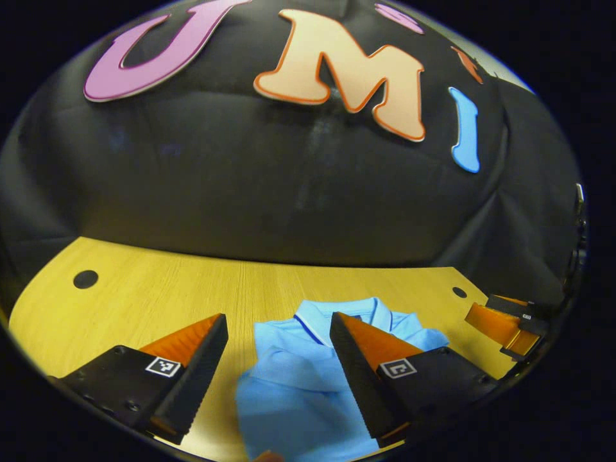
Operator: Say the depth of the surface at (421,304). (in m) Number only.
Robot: 0.337
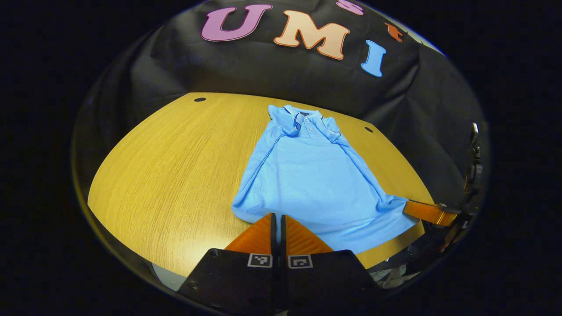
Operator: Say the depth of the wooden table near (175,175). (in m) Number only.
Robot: 0.201
